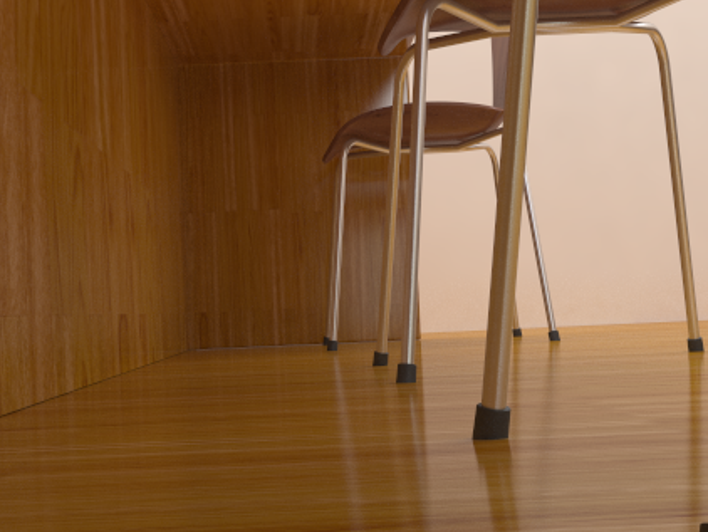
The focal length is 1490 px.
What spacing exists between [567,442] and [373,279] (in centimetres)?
221

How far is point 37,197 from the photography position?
4.08ft

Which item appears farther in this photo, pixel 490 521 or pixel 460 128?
pixel 460 128

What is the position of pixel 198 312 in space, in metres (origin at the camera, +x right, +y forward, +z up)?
(-0.30, 2.88, -0.09)

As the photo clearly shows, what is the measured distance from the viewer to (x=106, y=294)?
65.6 inches

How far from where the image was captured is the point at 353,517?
0.47 meters

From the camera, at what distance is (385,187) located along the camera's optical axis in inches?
114

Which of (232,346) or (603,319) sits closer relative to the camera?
(232,346)

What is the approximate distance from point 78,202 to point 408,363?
0.40 meters

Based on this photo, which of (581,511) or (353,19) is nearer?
(581,511)

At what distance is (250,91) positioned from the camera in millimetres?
2901

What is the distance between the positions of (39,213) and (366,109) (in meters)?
1.70

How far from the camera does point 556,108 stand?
3.69 meters

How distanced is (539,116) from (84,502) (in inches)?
128

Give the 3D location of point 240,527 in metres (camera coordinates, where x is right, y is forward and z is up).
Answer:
(-0.03, 0.45, -0.08)

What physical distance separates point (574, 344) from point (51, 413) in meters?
1.22

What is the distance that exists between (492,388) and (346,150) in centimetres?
177

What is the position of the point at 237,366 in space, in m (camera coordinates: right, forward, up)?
(-0.15, 1.86, -0.13)

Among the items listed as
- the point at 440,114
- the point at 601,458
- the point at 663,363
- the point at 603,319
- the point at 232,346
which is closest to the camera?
the point at 601,458

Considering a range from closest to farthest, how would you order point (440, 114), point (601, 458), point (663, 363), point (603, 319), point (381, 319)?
1. point (601, 458)
2. point (663, 363)
3. point (381, 319)
4. point (440, 114)
5. point (603, 319)

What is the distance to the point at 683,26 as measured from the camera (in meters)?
3.71

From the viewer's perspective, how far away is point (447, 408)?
0.94 metres

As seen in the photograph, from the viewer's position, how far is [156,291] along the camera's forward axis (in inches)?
89.3
